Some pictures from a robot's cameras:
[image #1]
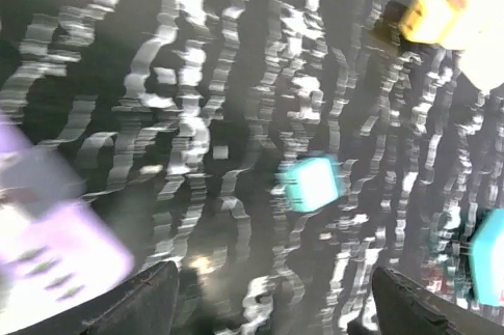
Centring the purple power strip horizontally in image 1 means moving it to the right.
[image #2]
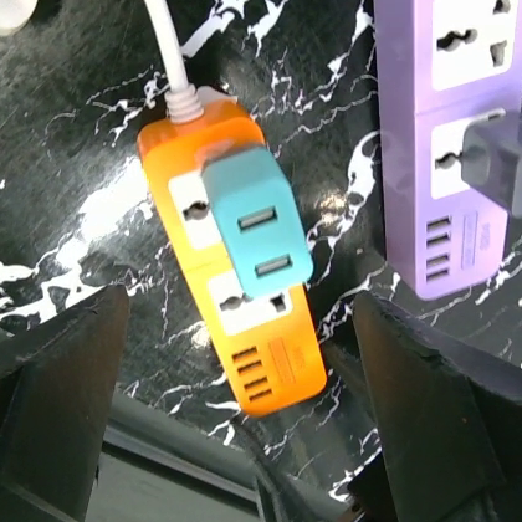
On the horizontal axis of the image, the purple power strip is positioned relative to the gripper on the right.
